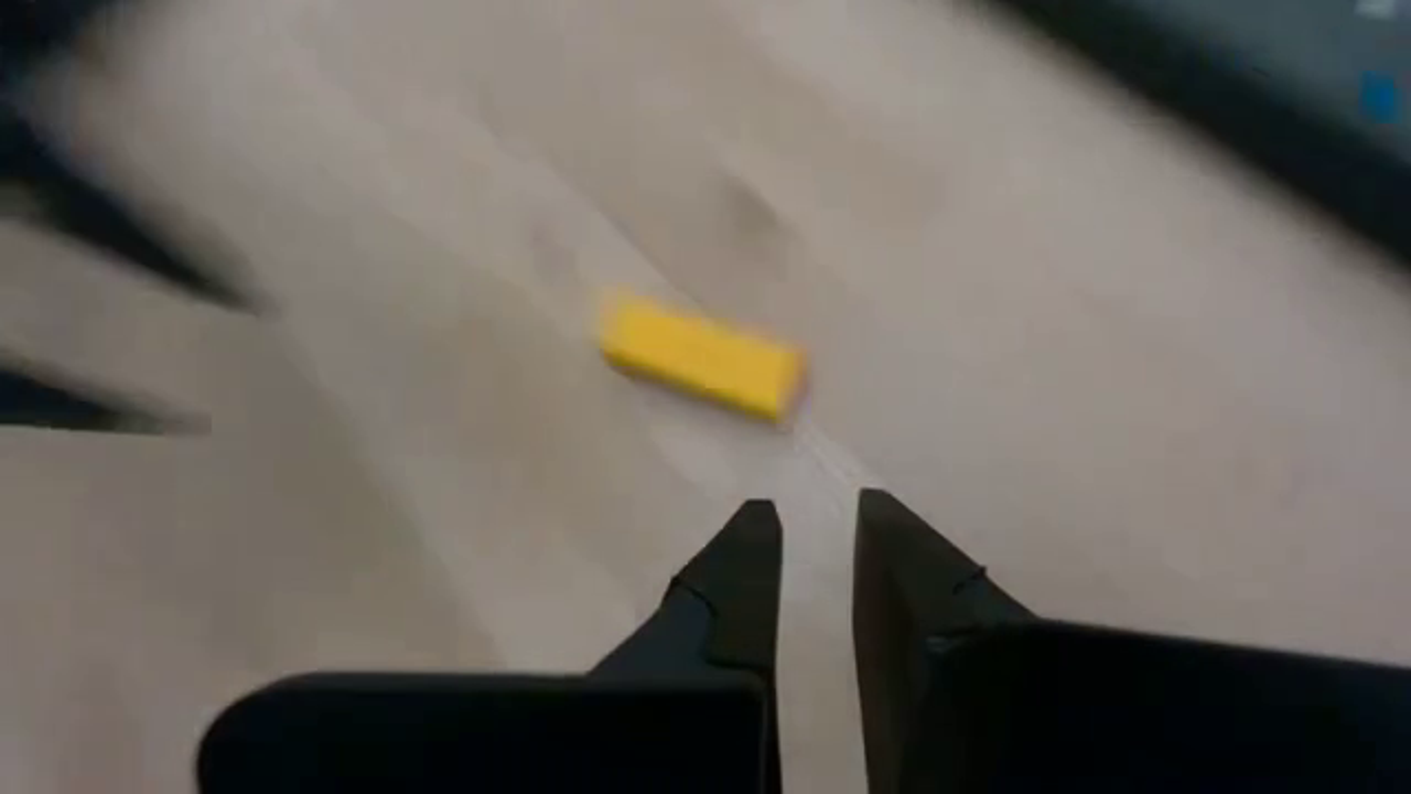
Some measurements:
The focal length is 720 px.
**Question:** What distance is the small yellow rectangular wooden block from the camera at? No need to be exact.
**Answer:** 244 millimetres

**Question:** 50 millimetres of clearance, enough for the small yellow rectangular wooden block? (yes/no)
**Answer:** Yes

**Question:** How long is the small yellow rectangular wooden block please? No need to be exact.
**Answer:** 72 millimetres

